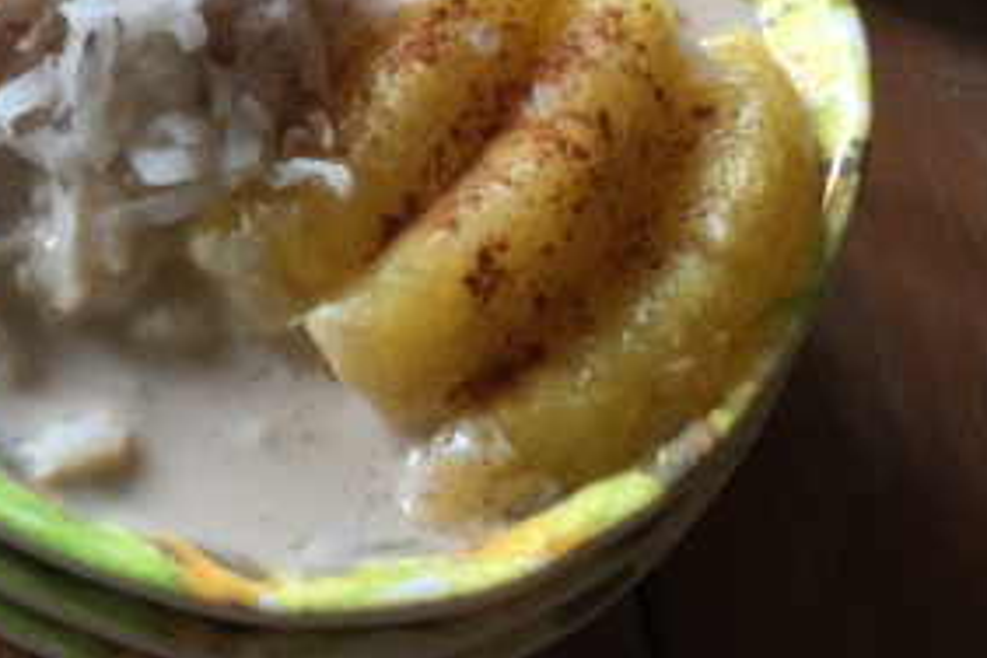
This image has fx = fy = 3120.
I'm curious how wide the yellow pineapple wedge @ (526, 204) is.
Around 18mm

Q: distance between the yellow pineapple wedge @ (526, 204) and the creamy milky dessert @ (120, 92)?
Around 45mm

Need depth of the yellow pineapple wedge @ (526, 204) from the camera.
Around 317mm

